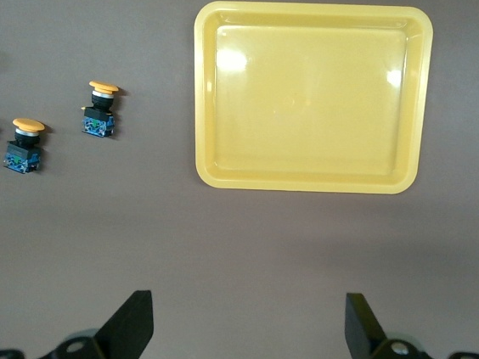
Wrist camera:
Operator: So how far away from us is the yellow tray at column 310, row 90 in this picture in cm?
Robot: 49.8 cm
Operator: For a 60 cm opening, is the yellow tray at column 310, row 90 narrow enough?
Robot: yes
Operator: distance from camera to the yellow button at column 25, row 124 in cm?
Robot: 49.2 cm
